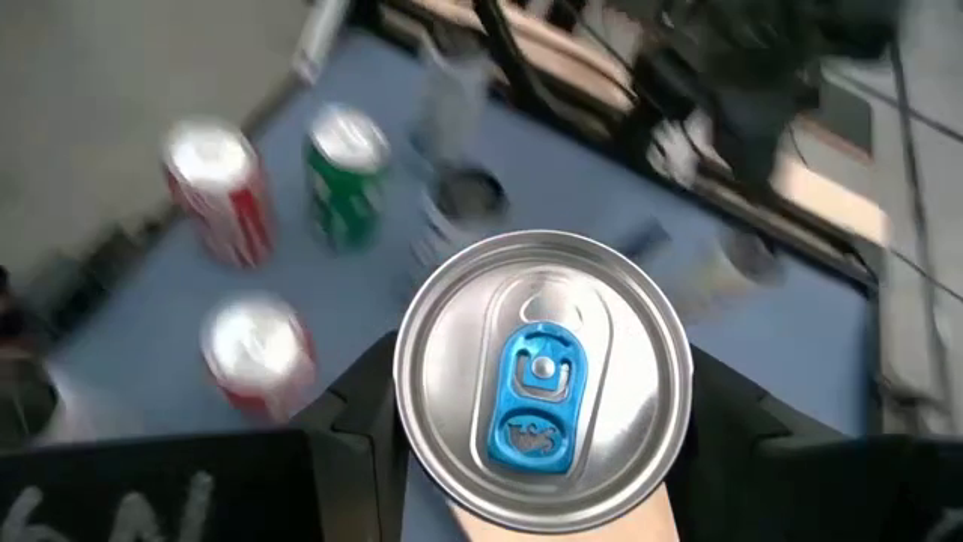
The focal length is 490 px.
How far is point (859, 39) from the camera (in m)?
0.302
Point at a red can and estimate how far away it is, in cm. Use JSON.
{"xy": [226, 196], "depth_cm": 33.3}
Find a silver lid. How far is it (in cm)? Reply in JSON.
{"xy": [259, 354], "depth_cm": 28.9}
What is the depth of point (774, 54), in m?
0.291
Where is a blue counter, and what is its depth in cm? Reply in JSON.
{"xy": [136, 347], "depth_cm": 37.7}
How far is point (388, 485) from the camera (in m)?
0.076
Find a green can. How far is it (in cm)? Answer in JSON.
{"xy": [346, 178], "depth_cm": 37.0}
